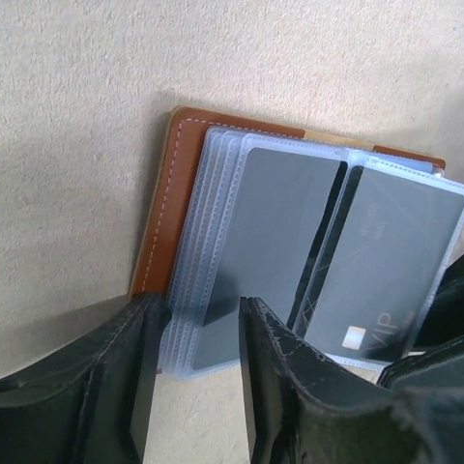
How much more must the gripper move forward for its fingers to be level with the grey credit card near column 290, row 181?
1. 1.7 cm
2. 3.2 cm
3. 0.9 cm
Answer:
2
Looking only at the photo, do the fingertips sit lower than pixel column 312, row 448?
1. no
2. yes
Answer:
1
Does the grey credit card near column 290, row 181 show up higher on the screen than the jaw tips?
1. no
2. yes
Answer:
2
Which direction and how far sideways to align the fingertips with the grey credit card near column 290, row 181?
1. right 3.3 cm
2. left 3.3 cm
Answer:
1
